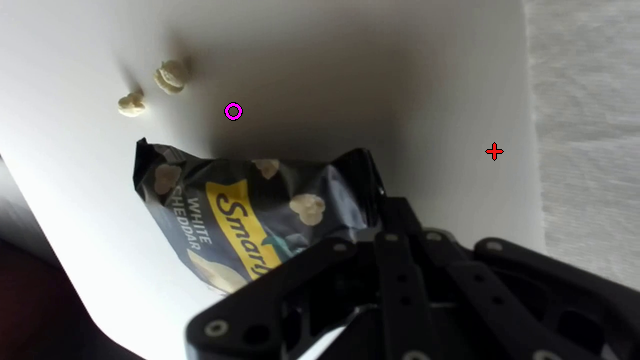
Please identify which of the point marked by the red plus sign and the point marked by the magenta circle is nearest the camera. The point marked by the red plus sign.
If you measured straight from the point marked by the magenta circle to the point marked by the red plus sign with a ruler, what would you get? Around 15cm.
